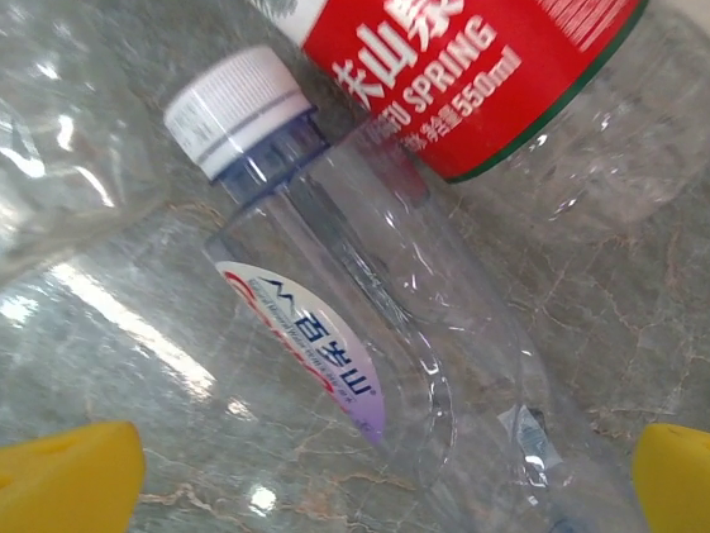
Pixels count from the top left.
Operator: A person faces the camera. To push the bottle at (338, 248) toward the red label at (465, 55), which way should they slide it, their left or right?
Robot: Left.
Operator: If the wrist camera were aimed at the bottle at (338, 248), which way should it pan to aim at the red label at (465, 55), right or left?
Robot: Right.
